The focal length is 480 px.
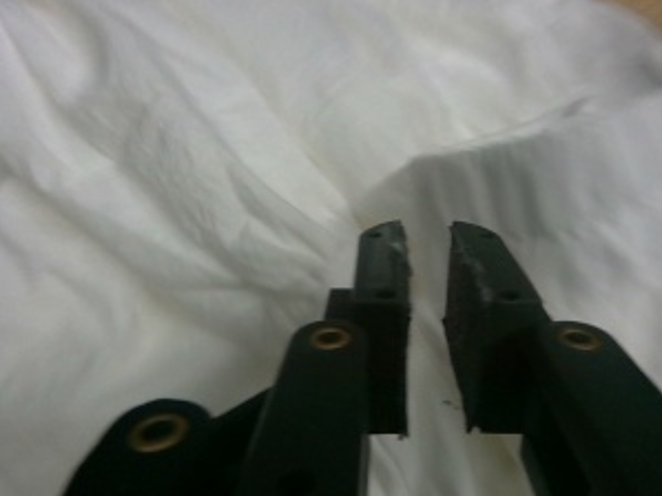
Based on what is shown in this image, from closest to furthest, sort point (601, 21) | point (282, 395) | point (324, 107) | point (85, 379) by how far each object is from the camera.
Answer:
point (282, 395) → point (85, 379) → point (324, 107) → point (601, 21)

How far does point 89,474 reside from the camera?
0.057 metres

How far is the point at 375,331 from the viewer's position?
0.083 m

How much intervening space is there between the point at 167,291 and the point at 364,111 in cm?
12.7

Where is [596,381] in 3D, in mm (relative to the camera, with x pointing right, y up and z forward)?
(35, -18, 60)

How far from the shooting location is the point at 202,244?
0.195 meters

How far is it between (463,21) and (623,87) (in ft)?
0.350

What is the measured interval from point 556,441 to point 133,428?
0.056 meters

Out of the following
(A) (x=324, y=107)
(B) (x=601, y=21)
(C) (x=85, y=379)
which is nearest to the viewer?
(C) (x=85, y=379)

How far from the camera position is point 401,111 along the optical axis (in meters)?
0.247

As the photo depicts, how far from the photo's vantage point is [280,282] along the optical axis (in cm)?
18.7

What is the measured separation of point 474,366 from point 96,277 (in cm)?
15.6

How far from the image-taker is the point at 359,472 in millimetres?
51

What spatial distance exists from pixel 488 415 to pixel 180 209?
15.6 cm

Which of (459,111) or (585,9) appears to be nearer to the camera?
(459,111)

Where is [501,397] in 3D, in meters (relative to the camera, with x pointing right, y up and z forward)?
(0.028, -0.025, 0.077)

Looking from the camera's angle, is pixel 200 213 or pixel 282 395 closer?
pixel 282 395

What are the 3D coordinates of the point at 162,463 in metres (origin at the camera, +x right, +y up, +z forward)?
(-0.019, -0.025, 0.058)

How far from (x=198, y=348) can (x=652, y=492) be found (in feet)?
0.517

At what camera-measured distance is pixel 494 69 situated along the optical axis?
27.5 cm

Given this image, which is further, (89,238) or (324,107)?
(324,107)

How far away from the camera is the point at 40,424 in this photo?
0.160 m

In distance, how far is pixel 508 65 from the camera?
0.278 metres
